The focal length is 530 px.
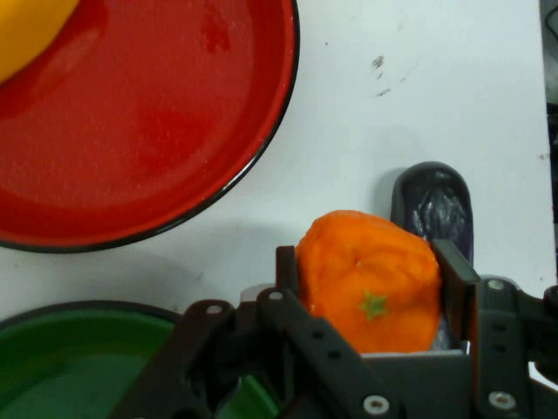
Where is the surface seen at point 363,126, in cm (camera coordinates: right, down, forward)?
(5.1, -5.1, 32.4)

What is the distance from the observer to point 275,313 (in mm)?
132

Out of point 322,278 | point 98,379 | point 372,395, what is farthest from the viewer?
point 98,379

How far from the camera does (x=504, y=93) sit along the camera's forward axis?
33.5 cm

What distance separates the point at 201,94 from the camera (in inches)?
12.43

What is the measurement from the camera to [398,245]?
0.596 feet

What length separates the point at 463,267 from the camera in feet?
0.551

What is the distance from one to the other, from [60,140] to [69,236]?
2.70 inches

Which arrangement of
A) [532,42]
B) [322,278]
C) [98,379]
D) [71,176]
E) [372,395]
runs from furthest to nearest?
1. [532,42]
2. [71,176]
3. [98,379]
4. [322,278]
5. [372,395]

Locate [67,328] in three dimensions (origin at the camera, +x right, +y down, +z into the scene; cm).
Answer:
(-10.5, 5.9, 26.3)

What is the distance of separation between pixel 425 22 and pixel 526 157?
4.19 inches

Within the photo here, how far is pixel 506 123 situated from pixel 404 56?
0.076 metres

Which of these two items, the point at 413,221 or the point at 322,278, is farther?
the point at 413,221

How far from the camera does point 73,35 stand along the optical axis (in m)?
0.321

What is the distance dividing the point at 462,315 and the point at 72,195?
22.3 centimetres

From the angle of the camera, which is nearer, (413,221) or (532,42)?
(413,221)

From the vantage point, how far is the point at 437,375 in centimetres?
10.9

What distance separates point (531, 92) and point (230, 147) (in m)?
0.194

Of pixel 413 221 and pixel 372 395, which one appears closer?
pixel 372 395

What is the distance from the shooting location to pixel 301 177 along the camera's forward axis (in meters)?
0.314

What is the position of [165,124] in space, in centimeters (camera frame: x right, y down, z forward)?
(-6.7, -5.0, 31.2)

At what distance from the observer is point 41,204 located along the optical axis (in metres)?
0.292

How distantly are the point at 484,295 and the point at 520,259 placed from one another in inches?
7.74
